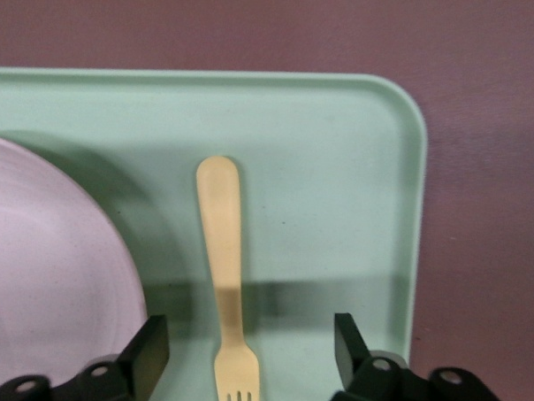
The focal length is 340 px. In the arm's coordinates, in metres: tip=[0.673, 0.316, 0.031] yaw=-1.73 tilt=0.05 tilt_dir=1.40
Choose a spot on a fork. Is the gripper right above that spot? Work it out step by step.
Fork: pixel (226, 279)
Where the gripper would land: (256, 298)
Offset right in the picture ~ -0.016 m
Offset up in the picture ~ 0.013 m
Picture right, in the arm's axes = (cos(yaw), sin(yaw)) = (cos(-1.73), sin(-1.73)) = (-0.159, -0.987)
Picture up, in the arm's axes = (-sin(yaw), cos(yaw)) = (0.987, -0.159)
Move = offset right * picture right + offset up * picture up = -0.016 * (-0.159, -0.987) + 0.013 * (0.987, -0.159) = (0.015, 0.014) m
Goal = tip + move = (0.673, 0.316) + (0.015, 0.014) = (0.688, 0.330) m
Distance to move = sqrt(0.015**2 + 0.014**2) = 0.021 m
Lined up (within 0.02 m)? 0.021 >= 0.02, so no
